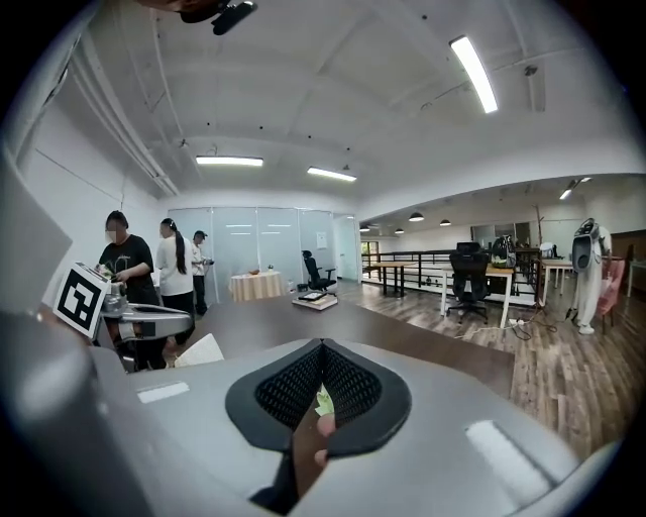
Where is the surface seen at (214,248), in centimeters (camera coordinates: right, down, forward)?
(-244.8, -32.7, 302.1)

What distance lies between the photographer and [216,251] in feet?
9.986

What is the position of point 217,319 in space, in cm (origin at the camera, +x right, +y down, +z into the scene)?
(-52.5, 28.0, 64.8)

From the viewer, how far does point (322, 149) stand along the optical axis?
3025mm

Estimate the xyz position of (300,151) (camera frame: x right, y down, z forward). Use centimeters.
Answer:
(-53.4, -262.0, 310.8)

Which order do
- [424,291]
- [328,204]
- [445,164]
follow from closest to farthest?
[445,164]
[424,291]
[328,204]

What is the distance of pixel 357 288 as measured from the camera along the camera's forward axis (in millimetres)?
4093

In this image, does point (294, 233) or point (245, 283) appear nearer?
point (245, 283)

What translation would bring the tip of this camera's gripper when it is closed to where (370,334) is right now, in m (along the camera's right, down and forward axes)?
(0.177, 0.201, 0.395)

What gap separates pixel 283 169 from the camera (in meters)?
3.701

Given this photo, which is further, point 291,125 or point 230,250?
point 230,250

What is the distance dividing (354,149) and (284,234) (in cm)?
279.9

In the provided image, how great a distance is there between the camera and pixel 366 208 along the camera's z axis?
14.833 ft

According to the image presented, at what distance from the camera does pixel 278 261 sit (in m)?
3.701

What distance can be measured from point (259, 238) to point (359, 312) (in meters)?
3.356

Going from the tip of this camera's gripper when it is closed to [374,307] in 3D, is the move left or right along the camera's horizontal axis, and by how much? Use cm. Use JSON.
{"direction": "right", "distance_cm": 92.3}

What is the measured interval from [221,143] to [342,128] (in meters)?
2.523

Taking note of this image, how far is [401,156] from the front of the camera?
10.379 feet

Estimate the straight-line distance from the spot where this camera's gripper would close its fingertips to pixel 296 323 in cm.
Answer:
57.3

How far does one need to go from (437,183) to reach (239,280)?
14.367 ft

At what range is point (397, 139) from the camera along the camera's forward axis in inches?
108.61

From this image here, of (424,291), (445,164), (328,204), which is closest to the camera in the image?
(445,164)

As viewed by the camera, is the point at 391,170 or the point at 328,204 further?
the point at 328,204

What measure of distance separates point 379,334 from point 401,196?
12.959ft

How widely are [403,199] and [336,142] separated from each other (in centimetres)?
211.0

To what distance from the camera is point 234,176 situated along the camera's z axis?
10.377 feet

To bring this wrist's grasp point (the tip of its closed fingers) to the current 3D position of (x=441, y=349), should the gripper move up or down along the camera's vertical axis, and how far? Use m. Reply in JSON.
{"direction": "down", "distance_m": 0.199}
